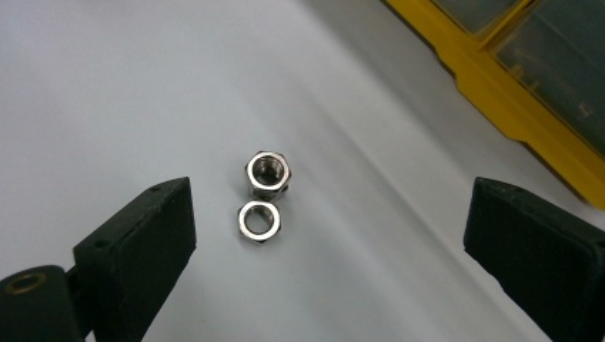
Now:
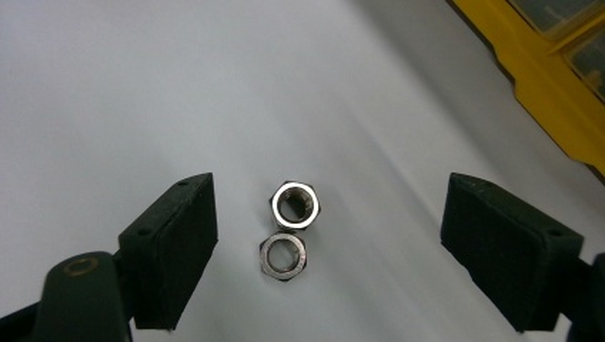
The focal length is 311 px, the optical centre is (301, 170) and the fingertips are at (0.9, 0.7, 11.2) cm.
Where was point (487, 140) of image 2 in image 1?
[436, 124]
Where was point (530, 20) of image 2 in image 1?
[459, 24]
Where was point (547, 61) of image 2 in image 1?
[478, 57]
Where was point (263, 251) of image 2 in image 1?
[240, 216]
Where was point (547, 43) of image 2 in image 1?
[475, 42]
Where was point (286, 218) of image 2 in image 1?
[260, 182]
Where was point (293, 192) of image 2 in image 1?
[266, 160]
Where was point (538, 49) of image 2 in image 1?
[469, 47]
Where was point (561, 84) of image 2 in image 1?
[491, 75]
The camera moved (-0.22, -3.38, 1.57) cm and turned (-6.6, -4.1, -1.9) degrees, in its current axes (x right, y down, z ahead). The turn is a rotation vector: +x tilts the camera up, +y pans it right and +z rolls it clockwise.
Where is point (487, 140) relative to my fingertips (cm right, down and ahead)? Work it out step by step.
In image 1: (436, 124)
Lens distortion: small
Without the rotation = (436, 124) rotated by (6.6, 4.1, 1.9) degrees = (469, 89)
Shift in y = 89 - 140 = -51 px
Pixels from centre = 89 - 170 = -81 px
Depth = (focal length * move down - pixels from centre * move ahead) / shift = (311 * (-3.38) - (-81) * 1.57) / (-51) = (-1051.18 - (-127.17)) / (-51) = -924.01 / (-51) = 18.1 cm
Right of the camera = (x - centre x) * depth / focal length = (487 - 301) * 18.1 / 311 = 10.8 cm
Down from the camera = (y - centre y) * depth / focal length = (140 - 170) * 18.1 / 311 = -1.7 cm
From the fingertips = (right, down, depth) - fingertips = (10.8, -1.7, 18.1) - (0.9, 0.7, 11.2) = (9.9, -2.4, 6.9) cm
Between the fingers? no
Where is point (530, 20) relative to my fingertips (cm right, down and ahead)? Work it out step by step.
In image 1: (459, 24)
Lens distortion: small
Without the rotation = (459, 24) rotated by (6.6, 4.1, 1.9) degrees = (506, -24)
Shift in y = -24 - 20 = -44 px
Pixels from centre = -24 - 170 = -194 px
Depth = (focal length * move down - pixels from centre * move ahead) / shift = (311 * (-3.38) - (-194) * 1.57) / (-44) = (-1051.18 - (-304.58)) / (-44) = -746.6 / (-44) = 17.0 cm
Right of the camera ~ 12.6 cm
Down from the camera ~ -8.3 cm
From the fingertips = (right, down, depth) - fingertips = (12.6, -8.3, 17.0) - (0.9, 0.7, 11.2) = (11.7, -9.0, 5.8) cm
Between the fingers? no
